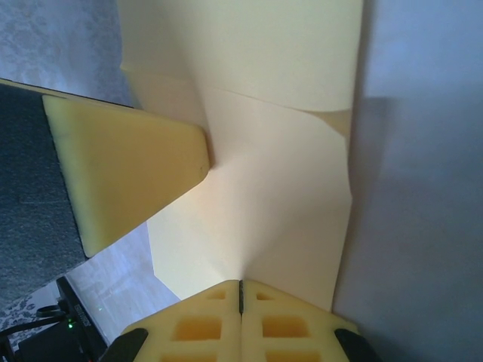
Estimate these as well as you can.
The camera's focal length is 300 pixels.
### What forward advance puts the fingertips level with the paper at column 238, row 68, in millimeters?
About 7 mm along the axis.

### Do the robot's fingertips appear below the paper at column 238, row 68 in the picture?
Yes.

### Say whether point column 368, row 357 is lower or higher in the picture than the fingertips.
Point column 368, row 357 is lower in the picture.

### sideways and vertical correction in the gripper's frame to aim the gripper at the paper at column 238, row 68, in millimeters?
The gripper should go 1 mm left and 67 mm up.

